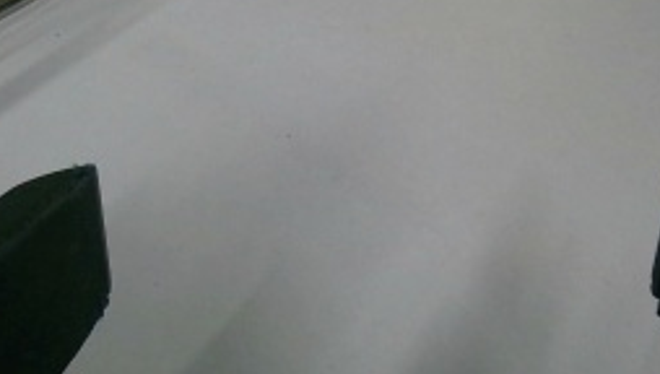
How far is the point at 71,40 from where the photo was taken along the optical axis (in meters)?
0.170

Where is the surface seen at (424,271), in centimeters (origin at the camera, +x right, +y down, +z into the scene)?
(2.3, 2.0, 14.0)

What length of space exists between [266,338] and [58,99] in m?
0.091

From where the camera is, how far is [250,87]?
0.167 meters

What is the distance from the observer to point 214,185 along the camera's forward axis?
0.484 ft

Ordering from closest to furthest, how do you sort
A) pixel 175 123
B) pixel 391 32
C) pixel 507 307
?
pixel 507 307, pixel 175 123, pixel 391 32

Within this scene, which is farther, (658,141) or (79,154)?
(658,141)

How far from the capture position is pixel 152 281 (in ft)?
0.434

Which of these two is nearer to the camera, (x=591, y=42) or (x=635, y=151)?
(x=635, y=151)

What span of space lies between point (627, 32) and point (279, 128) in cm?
13.1

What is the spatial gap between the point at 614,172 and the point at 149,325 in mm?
131

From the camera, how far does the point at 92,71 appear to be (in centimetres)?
16.5

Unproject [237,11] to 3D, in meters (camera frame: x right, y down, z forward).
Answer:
(-0.031, -0.058, 0.184)

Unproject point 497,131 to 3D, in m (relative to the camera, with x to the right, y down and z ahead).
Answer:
(0.049, -0.017, 0.166)

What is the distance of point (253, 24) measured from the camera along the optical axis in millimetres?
181

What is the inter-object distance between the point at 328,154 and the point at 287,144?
0.47 inches

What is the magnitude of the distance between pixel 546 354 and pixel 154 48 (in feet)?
0.453

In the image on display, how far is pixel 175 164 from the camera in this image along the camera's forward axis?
15.0 centimetres

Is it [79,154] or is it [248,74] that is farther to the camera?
[248,74]

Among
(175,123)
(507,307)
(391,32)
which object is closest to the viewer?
(507,307)

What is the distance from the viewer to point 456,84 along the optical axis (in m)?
0.175

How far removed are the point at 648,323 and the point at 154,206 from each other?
12.4cm

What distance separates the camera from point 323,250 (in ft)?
0.461
